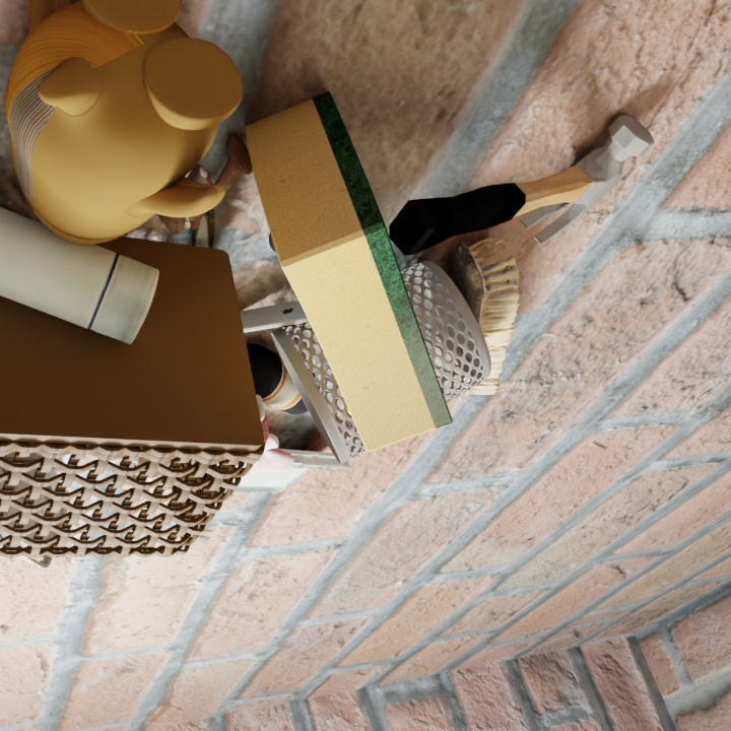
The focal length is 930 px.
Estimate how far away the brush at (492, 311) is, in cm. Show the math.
Edges: (473, 243), (496, 391)
True size parallel to the image plane ~ 17.1 cm
Apparent size = sqrt((496 - 473)**2 + (391 - 243)**2) = 150 px
Depth = focal length * true size / apparent size = 930 * 17.1 / 150 = 106.0 cm
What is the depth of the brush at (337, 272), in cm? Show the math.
Edges: (278, 111), (410, 437)
True size parallel to the image plane ~ 29.0 cm
Apparent size = sqrt((410 - 278)**2 + (437 - 111)**2) = 352 px
Depth = focal length * true size / apparent size = 930 * 29.0 / 352 = 76.6 cm
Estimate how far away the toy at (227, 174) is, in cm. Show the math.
Edges: (246, 146), (171, 233)
True size parallel to the image plane ~ 9.7 cm
Apparent size = sqrt((246 - 171)**2 + (233 - 146)**2) = 115 px
Depth = focal length * true size / apparent size = 930 * 9.7 / 115 = 78.4 cm
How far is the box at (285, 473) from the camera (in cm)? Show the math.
Edges: (237, 489), (345, 465)
True size parallel to the image plane ~ 15.5 cm
Apparent size = sqrt((345 - 237)**2 + (489 - 465)**2) = 111 px
Depth = focal length * true size / apparent size = 930 * 15.5 / 111 = 129.9 cm
